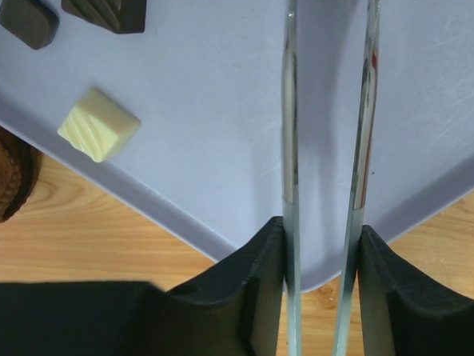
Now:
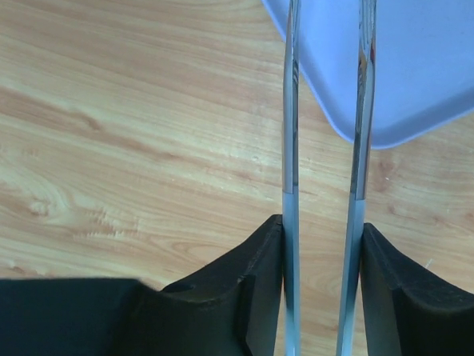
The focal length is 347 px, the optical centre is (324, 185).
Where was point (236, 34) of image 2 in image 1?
[140, 225]
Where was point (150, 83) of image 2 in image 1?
[96, 271]
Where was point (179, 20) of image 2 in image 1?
[91, 226]
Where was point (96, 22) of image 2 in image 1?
[32, 240]
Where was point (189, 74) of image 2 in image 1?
[122, 259]
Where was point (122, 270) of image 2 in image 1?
out of view
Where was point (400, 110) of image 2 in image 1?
[313, 252]
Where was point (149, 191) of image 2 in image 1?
hidden
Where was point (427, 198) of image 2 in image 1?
hidden
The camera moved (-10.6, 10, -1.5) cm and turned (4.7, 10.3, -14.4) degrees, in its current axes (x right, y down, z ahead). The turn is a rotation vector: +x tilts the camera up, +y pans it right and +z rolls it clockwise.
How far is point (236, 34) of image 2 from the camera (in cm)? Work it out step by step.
Match in image 1: (140, 225)
Lens distortion: small
Corrected for the turn = (140, 225) rotated by (-4.7, -10.3, 14.4) degrees = (40, 199)
Shift in x = 40 - 236 = -196 px
Pixels from centre = 40 - 324 = -284 px
Depth = (focal length * move right - pixels from centre * move ahead) / shift = (347 * (-10.6) - (-284) * (-1.5)) / (-196) = (-3678.2 - 426) / (-196) = -4104.2 / (-196) = 20.9 cm
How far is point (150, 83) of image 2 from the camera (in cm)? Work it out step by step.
Match in image 1: (96, 271)
Lens distortion: small
Corrected for the turn = (96, 271) rotated by (-4.7, -10.3, 14.4) degrees = (-34, 238)
Shift in x = -34 - 150 = -184 px
Pixels from centre = -34 - 324 = -358 px
Depth = (focal length * move right - pixels from centre * move ahead) / shift = (347 * (-10.6) - (-358) * (-1.5)) / (-184) = (-3678.2 - 537) / (-184) = -4215.2 / (-184) = 22.9 cm
